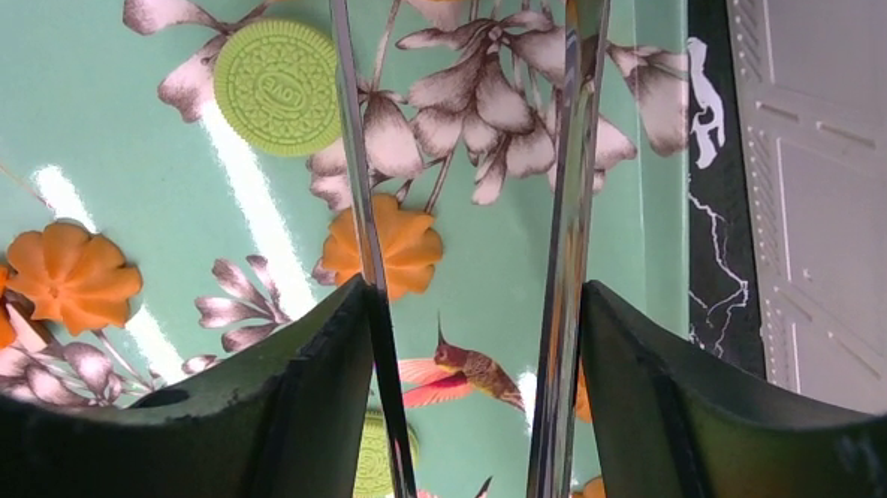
**Question:** Report fingertip-to-orange flower-shaped cookie at [78, 281] range.
1. 7.2 cm 2. 15.1 cm
**Answer:** 2

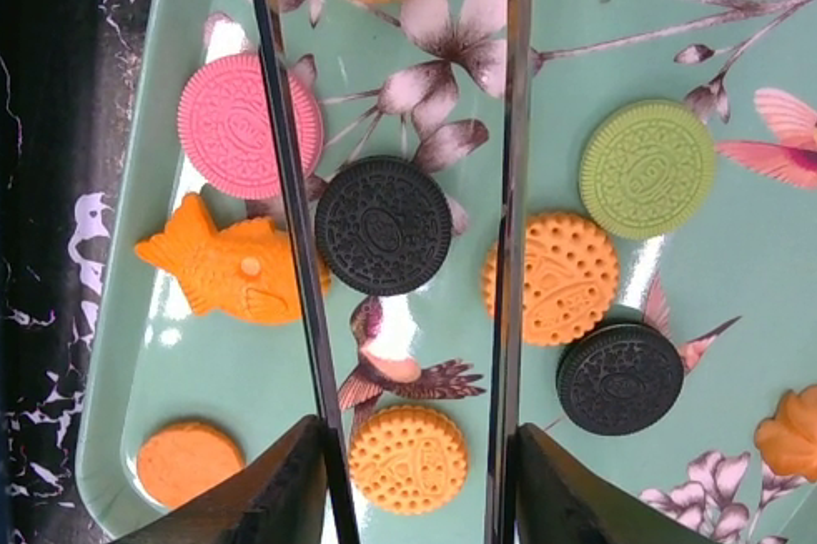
**Question:** Report fingertip-to-black cookie at [381, 218] range.
1. 8.9 cm 2. 15.8 cm
**Answer:** 1

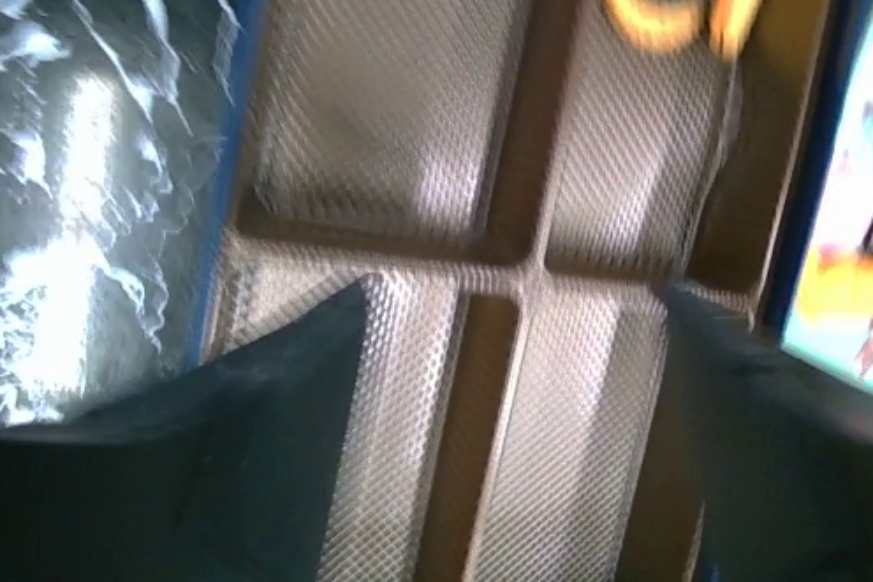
**Question:** Report fingertip-to-tray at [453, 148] range.
1. 19.6 cm 2. 12.9 cm
**Answer:** 2

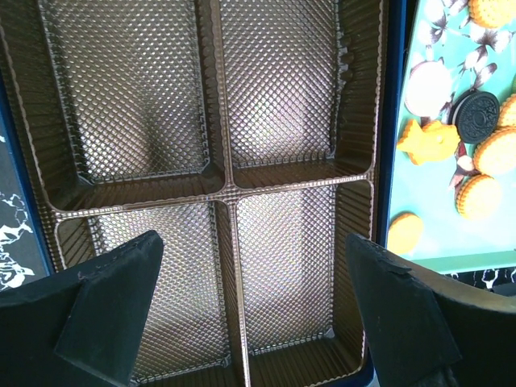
**Question:** Report fingertip-to-black cookie range.
1. 25.0 cm 2. 13.8 cm
**Answer:** 1

